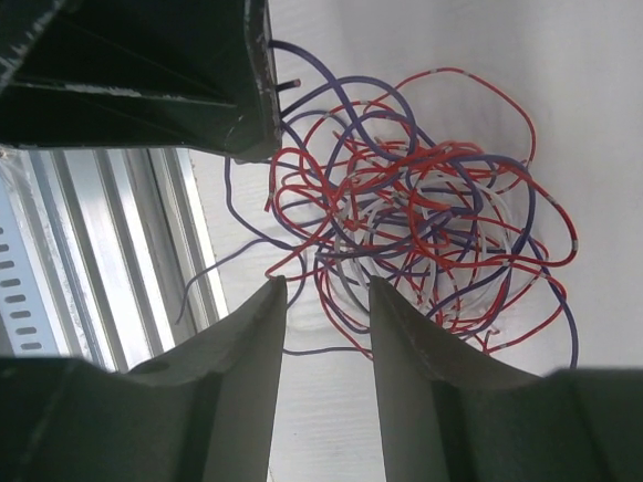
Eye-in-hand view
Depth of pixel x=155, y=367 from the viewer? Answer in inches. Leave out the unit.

3.0

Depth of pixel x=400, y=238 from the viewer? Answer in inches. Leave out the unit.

8.2

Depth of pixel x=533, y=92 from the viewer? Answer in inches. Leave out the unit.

7.3

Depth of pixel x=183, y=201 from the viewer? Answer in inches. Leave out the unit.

9.4

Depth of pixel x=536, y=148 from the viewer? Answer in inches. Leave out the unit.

7.5

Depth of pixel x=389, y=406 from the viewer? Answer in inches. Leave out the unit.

4.2

